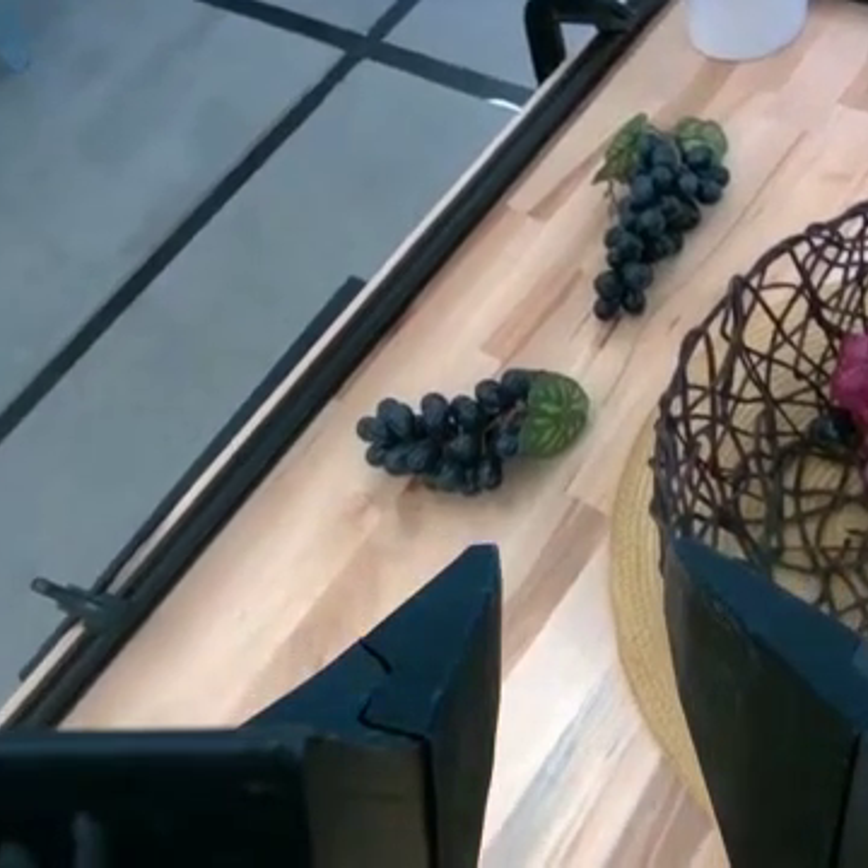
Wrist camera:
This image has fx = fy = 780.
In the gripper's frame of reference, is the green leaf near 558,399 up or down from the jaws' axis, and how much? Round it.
down: 3 inches
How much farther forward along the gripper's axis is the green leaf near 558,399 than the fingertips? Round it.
about 14 inches
